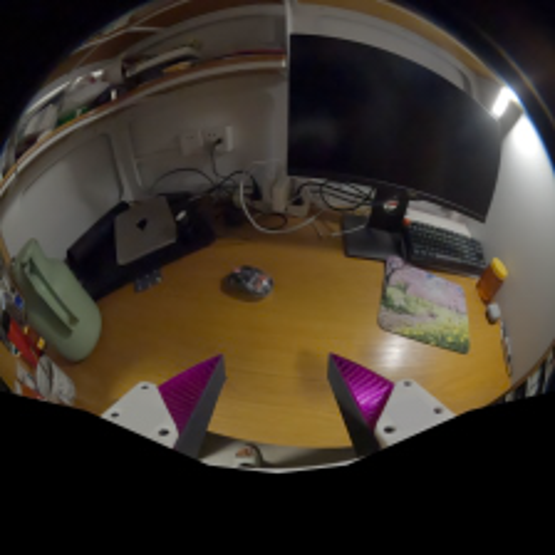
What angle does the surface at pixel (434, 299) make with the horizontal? ~1 deg
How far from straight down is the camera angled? ~42 deg
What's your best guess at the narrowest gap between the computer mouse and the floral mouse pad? ~0.22 metres
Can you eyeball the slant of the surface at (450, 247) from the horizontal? ~15 deg
